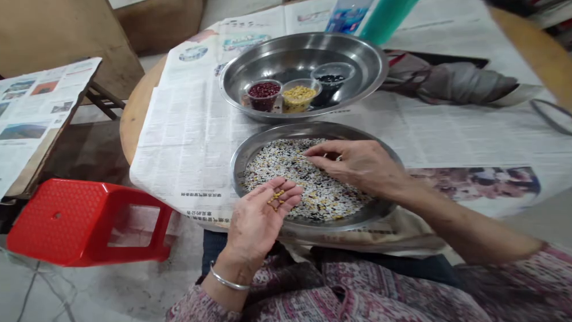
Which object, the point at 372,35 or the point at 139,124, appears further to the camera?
the point at 372,35

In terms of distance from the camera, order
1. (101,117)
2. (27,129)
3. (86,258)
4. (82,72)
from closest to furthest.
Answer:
1. (86,258)
2. (27,129)
3. (82,72)
4. (101,117)

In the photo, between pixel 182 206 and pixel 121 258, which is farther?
pixel 121 258

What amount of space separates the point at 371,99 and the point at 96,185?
2.349ft

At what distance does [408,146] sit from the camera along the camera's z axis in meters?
0.452

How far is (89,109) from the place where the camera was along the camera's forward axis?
102.8 centimetres

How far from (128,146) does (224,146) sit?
252 mm

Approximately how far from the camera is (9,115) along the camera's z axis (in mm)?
401

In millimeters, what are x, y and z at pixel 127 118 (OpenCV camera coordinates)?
(-419, -173, 407)

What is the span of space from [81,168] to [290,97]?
4.343 ft

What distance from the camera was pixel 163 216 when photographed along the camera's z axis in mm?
616

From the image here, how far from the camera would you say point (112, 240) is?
626 mm

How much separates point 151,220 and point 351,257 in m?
0.824

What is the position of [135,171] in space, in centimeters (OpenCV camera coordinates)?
(-32.2, 2.6, 32.8)

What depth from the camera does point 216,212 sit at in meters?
0.316

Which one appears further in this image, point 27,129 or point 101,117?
point 101,117

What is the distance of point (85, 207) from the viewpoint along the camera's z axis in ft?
1.050

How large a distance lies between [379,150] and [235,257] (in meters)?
0.249

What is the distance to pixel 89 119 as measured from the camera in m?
1.010

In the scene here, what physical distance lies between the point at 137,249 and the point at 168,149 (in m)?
0.513

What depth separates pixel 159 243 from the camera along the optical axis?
593 millimetres

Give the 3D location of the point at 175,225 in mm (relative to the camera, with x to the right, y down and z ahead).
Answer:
(-481, 409, 738)

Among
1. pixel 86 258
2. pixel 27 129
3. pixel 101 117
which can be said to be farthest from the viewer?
pixel 101 117
